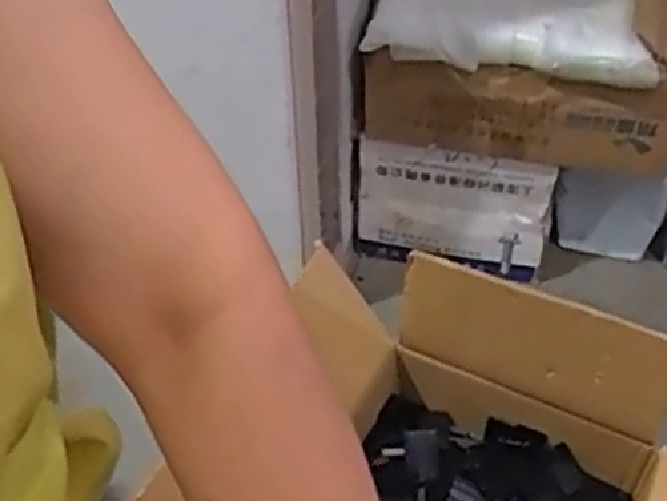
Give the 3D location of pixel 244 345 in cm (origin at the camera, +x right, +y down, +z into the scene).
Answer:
(-3.1, 3.4, 32.3)

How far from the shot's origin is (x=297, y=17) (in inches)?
46.99

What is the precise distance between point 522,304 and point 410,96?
0.55m

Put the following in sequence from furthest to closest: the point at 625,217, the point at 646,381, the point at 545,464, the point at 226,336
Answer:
the point at 625,217
the point at 545,464
the point at 646,381
the point at 226,336

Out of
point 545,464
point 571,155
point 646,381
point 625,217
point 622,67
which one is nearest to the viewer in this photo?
point 646,381

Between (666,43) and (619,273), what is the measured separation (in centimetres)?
54.3

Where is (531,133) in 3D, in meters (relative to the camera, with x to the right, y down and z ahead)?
(0.321, -0.189, 1.448)

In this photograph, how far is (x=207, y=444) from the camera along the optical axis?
0.33 metres

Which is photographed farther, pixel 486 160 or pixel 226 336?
pixel 486 160

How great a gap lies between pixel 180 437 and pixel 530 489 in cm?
73.4

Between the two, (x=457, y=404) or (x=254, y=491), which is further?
(x=457, y=404)

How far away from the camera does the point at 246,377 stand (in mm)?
325

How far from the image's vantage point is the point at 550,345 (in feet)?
3.04

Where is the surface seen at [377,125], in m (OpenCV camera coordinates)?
(0.072, -0.202, 1.473)

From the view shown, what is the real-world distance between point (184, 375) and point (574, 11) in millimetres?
1194

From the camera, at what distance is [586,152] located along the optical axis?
1451 millimetres

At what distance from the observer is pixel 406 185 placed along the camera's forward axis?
5.254ft

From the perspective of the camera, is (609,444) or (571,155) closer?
(609,444)

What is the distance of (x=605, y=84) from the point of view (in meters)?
1.33

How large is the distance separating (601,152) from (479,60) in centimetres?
26.0

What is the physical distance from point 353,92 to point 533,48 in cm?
30.2

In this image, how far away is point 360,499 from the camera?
33.2 cm

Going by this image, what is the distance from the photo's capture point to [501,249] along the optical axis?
5.365ft
